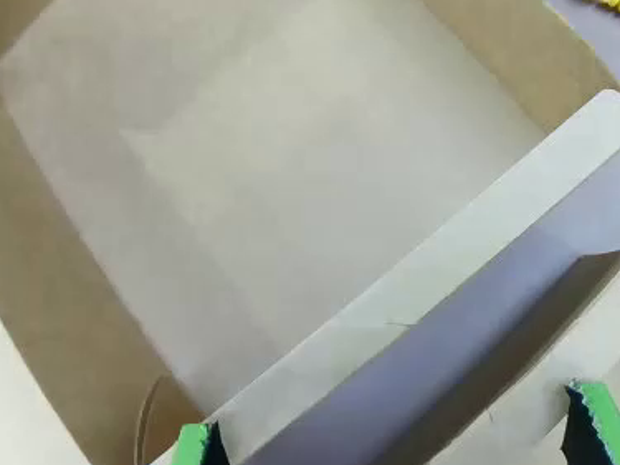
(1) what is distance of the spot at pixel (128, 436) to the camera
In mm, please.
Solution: 193 mm
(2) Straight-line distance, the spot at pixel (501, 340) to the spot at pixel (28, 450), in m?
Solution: 0.178 m
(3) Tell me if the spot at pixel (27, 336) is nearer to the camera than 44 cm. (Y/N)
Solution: Y
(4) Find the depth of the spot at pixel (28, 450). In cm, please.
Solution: 17.2 cm
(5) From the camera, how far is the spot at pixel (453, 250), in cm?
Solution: 14.8 cm
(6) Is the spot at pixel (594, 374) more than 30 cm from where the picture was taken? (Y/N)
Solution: N
